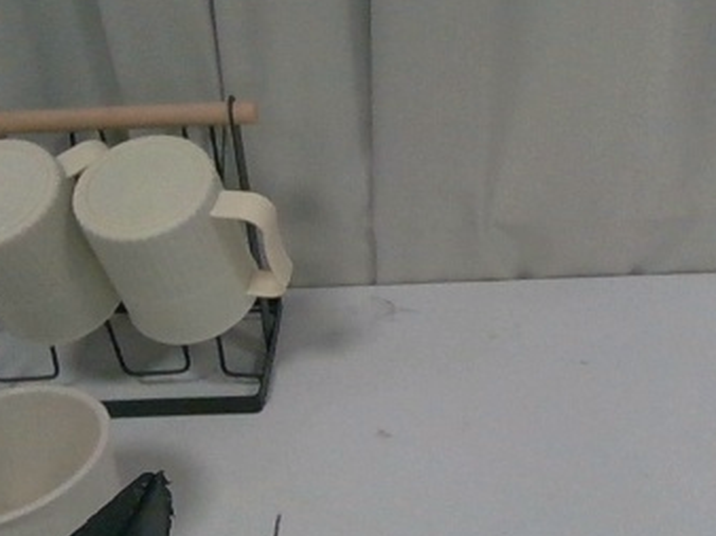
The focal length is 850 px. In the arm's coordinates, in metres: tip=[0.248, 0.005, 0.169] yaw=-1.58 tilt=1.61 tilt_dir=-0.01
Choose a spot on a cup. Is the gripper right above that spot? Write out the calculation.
Cup: pixel (164, 225)
Where the gripper would land: below the image
Error right in the image ~ -0.137 m
Error up in the image ~ 0.311 m
Image right, in the arm's axes = (cos(yaw), sin(yaw)) = (cos(-1.58), sin(-1.58)) = (-0.009, -1.000)
Image up, in the arm's axes = (-sin(yaw), cos(yaw)) = (1.000, -0.009)
Move = error right * image right + error up * image up = -0.137 * (-0.009, -1.000) + 0.311 * (1.000, -0.009) = (0.312, 0.134) m
New position = tip + move = (0.248, 0.005) + (0.312, 0.134) = (0.560, 0.139) m
Length of the move = sqrt(0.312**2 + 0.134**2) = 0.340 m
Lined up (within 0.02 m)? 0.340 >= 0.02, so no
